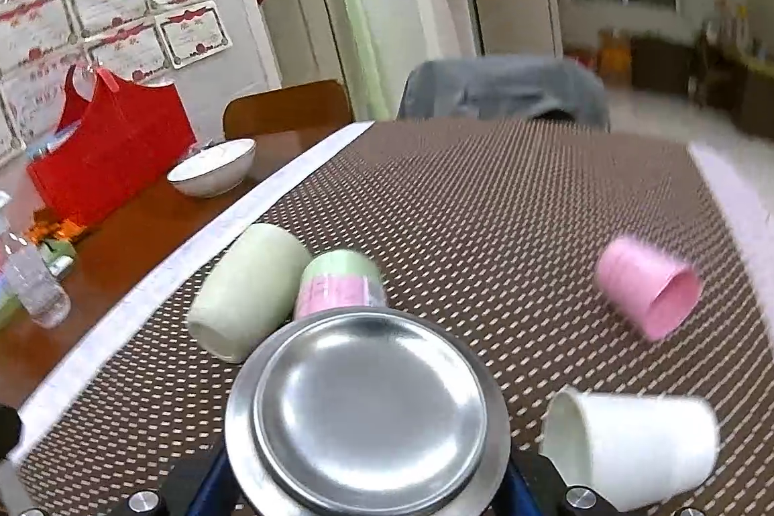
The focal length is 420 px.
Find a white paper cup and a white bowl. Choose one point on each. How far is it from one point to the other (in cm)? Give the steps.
White paper cup: pixel (246, 296), depth ≈ 31.1 cm
White bowl: pixel (194, 182), depth ≈ 62.3 cm
Difference across the image ≈ 27.6 cm
Depth difference = 62.3 - 31.1 = 31.2 cm
Distance = sqrt(difference across the image^2 + depth difference^2) = sqrt(27.6^2 + 31.2^2) = 41.7 cm
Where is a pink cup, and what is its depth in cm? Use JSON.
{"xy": [652, 288], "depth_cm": 23.4}
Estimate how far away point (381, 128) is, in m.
0.740
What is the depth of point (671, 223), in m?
0.354
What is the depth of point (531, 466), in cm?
8.8
